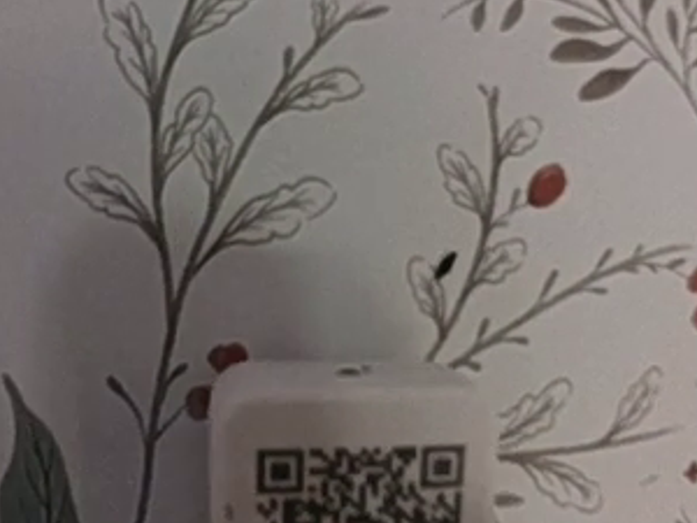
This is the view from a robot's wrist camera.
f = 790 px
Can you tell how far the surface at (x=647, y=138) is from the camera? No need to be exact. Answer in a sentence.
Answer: I'd say 0.13 metres.
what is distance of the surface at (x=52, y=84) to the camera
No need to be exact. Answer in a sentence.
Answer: It's about 0.11 metres away.
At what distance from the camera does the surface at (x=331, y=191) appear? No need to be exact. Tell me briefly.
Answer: Estimated at 0.12 metres.
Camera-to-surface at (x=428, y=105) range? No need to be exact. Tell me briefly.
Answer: Estimated at 0.12 metres.
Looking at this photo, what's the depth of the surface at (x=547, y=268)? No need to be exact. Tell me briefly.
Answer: Estimated at 0.12 metres.
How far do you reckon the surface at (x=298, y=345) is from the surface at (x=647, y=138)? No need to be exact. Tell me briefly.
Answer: About 0.07 metres apart.
